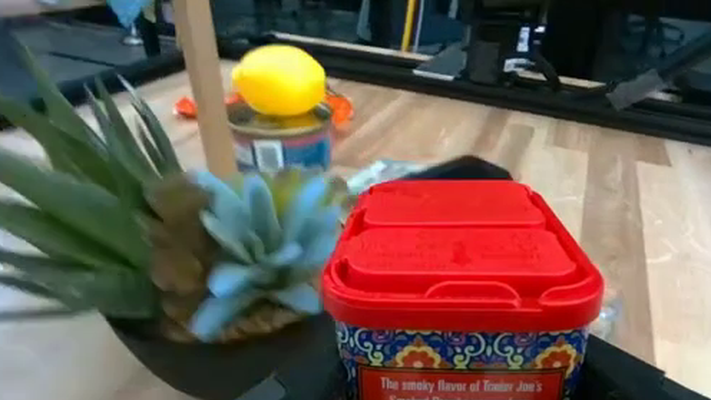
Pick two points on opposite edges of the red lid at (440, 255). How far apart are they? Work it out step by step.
True size: about 4.2 cm
Edges: (333, 255), (585, 255)
Size in the image = 585 - 333 = 252 px
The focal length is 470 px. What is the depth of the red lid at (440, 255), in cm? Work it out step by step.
Depth = focal length * true size / size in the image = 470 * 4.2 / 252 = 7.8 cm
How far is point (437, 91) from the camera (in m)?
0.577
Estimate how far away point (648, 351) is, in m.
0.246
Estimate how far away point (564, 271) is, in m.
0.071
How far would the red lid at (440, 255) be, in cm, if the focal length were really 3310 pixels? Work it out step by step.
Depth = focal length * true size / size in the image = 3310 * 4.2 / 252 = 55.2 cm
